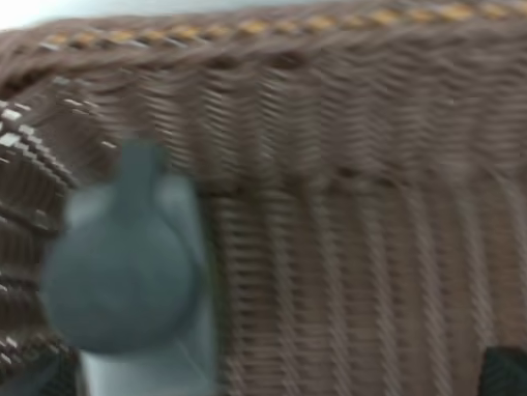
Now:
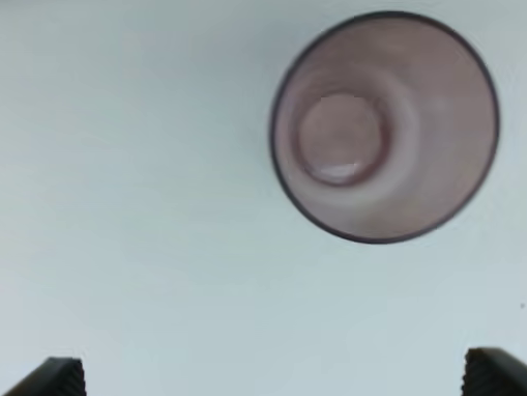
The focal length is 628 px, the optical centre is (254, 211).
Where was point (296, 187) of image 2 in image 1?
out of view
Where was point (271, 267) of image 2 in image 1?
out of view
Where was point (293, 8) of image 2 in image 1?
out of view
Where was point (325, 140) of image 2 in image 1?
out of view
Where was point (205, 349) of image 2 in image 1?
out of view
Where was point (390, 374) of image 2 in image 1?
out of view
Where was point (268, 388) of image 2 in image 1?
out of view
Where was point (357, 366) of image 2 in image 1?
out of view
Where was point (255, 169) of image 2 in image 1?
out of view
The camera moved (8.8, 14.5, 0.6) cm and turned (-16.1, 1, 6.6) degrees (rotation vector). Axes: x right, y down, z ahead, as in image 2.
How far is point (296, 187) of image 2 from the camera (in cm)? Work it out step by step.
Same point in image 1: out of view, so can't triangulate
Depth by eye ≈ 28.5 cm
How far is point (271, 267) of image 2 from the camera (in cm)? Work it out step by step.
Same point in image 1: out of view, so can't triangulate
Depth by eye ≈ 29.1 cm
